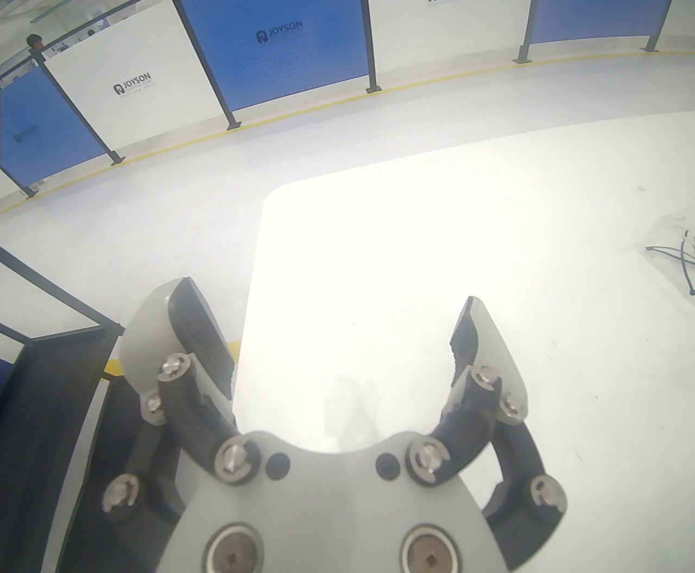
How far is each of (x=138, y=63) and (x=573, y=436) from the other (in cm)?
377.7

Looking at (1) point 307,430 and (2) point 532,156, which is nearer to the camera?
(1) point 307,430

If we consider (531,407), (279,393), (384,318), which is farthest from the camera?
(384,318)

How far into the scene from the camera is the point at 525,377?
213 millimetres

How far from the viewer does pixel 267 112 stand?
274.1cm

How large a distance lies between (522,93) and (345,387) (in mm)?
2854

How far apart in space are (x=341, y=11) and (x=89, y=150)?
10.730 feet

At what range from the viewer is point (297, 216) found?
1.356 ft

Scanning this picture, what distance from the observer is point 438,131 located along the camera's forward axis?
189.7 centimetres

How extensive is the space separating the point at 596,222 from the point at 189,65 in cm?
340.9

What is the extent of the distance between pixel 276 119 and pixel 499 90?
2.136 meters

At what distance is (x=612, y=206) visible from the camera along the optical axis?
11.79 inches

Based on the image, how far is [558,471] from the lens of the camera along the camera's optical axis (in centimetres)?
17.1

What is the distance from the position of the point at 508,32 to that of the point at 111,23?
3.673m

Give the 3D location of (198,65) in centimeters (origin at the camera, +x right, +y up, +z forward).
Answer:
(-135.8, 214.0, 237.4)

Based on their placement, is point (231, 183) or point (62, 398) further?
point (231, 183)

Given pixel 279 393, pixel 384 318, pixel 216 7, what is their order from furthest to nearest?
pixel 216 7 > pixel 384 318 > pixel 279 393

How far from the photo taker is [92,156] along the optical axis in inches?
117.97

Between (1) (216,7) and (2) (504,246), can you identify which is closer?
(2) (504,246)

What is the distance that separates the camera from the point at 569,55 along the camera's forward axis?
224.1 centimetres

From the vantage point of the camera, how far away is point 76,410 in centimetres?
57.6

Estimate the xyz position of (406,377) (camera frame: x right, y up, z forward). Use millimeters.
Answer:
(62, -84, 234)

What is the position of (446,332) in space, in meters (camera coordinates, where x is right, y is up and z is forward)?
(0.106, -0.046, 0.251)
